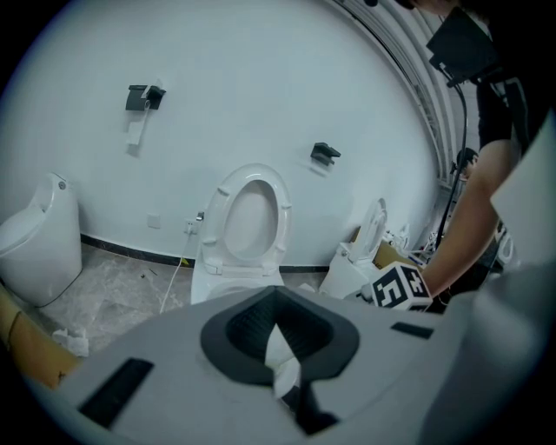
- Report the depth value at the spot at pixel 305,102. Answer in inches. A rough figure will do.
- Maybe 26 in.
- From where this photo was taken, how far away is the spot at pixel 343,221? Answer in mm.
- Approximately 1219 mm.
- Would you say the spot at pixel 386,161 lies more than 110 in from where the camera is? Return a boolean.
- False
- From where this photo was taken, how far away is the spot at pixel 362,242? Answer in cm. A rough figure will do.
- That's 86 cm.
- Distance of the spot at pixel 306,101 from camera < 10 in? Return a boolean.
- False
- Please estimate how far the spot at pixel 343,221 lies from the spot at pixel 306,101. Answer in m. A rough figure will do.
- Around 1.07 m.
